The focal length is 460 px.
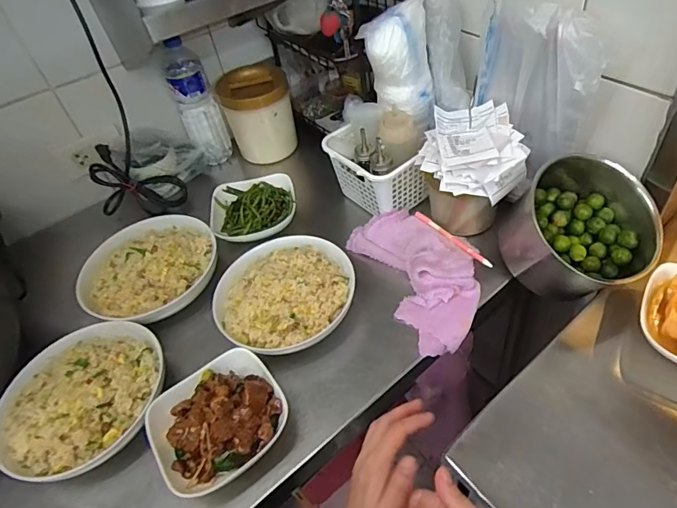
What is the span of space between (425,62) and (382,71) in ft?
0.257

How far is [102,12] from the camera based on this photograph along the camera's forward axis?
76.6cm

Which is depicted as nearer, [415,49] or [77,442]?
[77,442]

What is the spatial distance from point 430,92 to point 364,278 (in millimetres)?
330

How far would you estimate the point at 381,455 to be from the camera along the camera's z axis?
0.458 meters

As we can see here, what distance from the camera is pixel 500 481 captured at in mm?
509

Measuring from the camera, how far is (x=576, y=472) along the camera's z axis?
503 millimetres

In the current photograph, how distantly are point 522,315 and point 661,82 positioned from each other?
0.536 meters

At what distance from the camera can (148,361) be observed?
0.633 metres

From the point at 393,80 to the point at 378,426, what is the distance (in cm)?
50.4

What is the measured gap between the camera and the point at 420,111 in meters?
0.745

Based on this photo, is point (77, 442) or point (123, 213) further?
point (123, 213)

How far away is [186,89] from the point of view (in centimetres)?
86.1

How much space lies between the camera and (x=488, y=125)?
0.659 meters

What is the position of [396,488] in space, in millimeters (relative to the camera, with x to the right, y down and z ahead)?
(55, 209, 428)

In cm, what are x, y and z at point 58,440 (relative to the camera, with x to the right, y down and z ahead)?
(-31.4, 20.8, 56.3)

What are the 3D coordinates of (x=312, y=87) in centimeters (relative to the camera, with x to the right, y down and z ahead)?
(-5.6, -37.8, 101.8)

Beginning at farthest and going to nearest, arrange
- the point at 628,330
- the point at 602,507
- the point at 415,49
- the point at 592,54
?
the point at 415,49 > the point at 628,330 > the point at 592,54 > the point at 602,507

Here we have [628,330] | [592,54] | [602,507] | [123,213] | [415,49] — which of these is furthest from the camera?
[123,213]

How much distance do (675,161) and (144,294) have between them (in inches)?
30.60

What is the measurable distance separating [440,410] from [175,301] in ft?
1.564

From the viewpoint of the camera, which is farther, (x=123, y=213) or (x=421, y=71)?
(x=123, y=213)

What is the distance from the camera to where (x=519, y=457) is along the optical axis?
1.707 ft
